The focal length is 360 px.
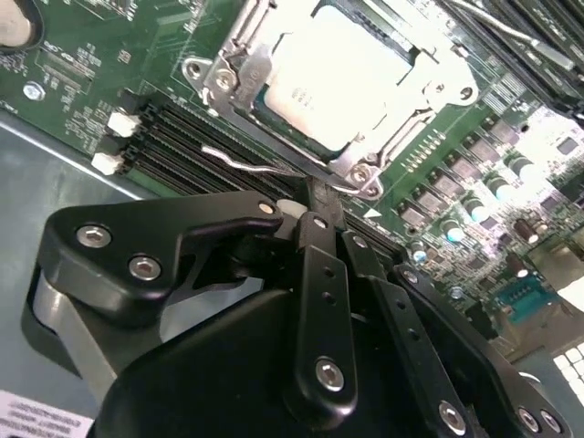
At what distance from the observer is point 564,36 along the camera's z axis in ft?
0.435

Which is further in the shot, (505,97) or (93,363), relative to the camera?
(505,97)

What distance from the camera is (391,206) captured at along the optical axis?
0.178 m

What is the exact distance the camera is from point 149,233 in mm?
79

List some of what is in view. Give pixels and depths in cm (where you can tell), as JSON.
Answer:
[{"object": "socket", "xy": [365, 179], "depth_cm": 16.4}, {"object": "thin metal wire lever", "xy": [238, 164]}]

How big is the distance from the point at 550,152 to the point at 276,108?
124 mm

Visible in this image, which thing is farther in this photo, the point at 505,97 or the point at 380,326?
the point at 505,97

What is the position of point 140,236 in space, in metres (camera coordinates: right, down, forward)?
(-0.032, 0.004, 0.077)

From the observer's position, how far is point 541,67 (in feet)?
0.452

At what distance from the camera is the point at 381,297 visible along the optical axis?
94mm

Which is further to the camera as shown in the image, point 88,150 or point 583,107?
point 88,150

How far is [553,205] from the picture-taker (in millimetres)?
173

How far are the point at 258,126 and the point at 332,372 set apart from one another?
11.5cm

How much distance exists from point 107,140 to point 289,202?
0.079 metres

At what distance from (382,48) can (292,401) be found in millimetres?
122

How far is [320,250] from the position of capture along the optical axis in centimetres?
10.1

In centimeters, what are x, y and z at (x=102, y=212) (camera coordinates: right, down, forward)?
(-4.1, -0.1, 7.8)

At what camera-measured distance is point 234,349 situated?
2.66 inches
